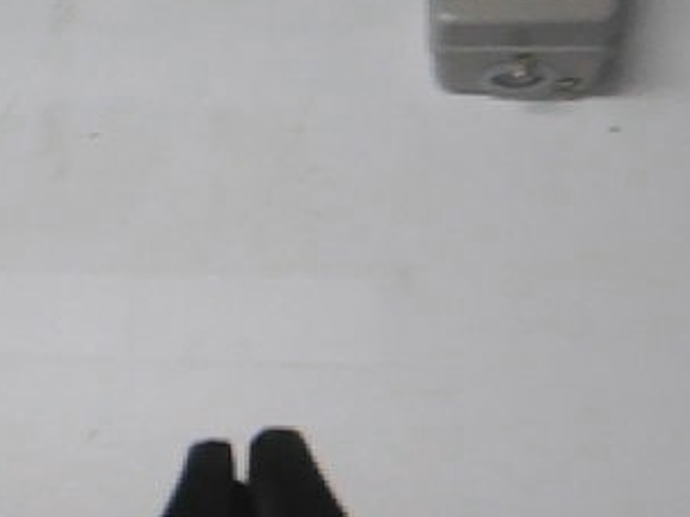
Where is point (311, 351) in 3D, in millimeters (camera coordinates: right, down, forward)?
(-11, 30, 371)

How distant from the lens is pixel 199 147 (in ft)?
1.303

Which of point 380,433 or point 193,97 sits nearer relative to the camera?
point 380,433

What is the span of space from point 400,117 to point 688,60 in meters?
0.099

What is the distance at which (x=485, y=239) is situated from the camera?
0.381 m

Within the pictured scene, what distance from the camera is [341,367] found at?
36.9 cm

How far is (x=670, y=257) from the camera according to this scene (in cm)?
37.6

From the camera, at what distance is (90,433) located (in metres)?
0.365

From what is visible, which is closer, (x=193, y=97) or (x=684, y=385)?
(x=684, y=385)

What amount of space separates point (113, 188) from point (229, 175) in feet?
0.138

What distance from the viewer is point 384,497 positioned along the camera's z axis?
1.164 feet

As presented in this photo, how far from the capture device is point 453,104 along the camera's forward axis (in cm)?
39.8

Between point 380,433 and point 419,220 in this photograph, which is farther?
point 419,220

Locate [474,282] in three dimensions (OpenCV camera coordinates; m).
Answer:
(0.042, 0.008, 0.376)

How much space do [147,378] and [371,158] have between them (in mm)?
108

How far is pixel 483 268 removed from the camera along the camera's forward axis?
14.87 inches

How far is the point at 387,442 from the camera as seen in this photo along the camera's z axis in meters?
0.360

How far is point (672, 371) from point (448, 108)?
114 mm

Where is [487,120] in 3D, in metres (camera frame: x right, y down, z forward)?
(0.049, -0.048, 0.395)

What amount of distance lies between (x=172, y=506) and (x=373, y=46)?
0.327 m

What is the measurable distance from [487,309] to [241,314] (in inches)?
3.19
